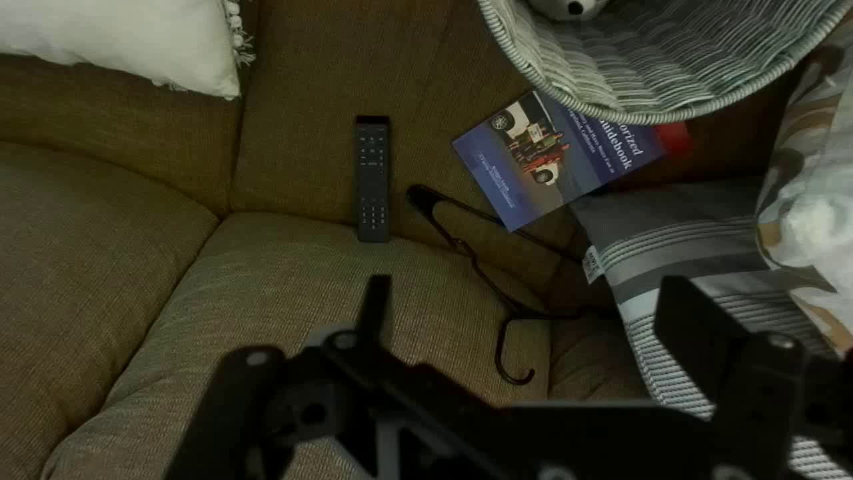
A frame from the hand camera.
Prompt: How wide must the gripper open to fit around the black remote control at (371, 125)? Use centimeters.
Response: 4.7 centimeters

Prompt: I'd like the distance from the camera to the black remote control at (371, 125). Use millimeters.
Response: 665 millimeters

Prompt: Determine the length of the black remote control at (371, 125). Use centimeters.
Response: 18.0 centimeters

